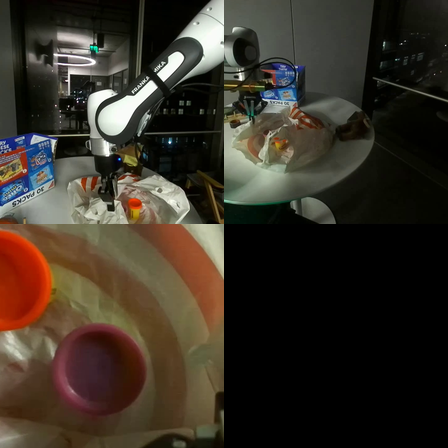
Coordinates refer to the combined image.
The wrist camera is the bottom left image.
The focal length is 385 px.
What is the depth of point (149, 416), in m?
0.27
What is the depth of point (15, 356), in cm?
25.7
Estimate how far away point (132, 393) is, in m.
0.22
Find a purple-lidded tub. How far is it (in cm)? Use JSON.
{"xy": [99, 370], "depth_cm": 21.7}
